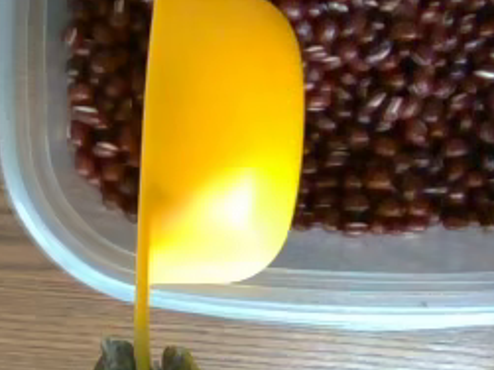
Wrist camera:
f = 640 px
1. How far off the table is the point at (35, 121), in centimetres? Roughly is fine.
7
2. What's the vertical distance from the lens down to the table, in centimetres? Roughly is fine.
22
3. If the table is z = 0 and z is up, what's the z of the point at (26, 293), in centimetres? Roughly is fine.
0
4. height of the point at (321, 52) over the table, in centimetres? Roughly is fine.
4
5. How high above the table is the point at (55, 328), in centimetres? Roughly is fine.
0
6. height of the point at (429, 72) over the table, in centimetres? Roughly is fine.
3
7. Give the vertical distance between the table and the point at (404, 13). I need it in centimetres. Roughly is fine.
4
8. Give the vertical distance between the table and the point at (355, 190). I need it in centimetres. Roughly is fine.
4
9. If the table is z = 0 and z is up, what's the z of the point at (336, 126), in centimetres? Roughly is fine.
3
